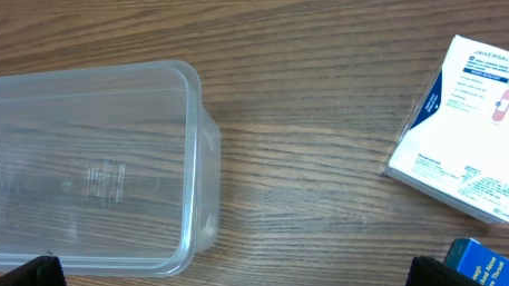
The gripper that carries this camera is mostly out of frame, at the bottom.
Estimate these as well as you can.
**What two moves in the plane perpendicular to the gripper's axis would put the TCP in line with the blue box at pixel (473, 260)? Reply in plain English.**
The sideways and vertical offset from the gripper's axis to the blue box at pixel (473, 260) is 155 mm right and 91 mm down.

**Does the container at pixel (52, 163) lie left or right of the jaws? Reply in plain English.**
To line up with the container at pixel (52, 163), the gripper must shift left.

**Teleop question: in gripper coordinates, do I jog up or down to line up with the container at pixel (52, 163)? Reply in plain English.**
To aim directly at the container at pixel (52, 163), the end effector must shift, in its own frame, down.

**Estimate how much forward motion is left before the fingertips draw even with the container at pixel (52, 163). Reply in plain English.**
Along the gripper's pointing direction, the container at pixel (52, 163) lies ahead of the fingertips by 241 mm.

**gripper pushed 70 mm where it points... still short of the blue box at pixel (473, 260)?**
Yes.

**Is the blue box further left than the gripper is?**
No.

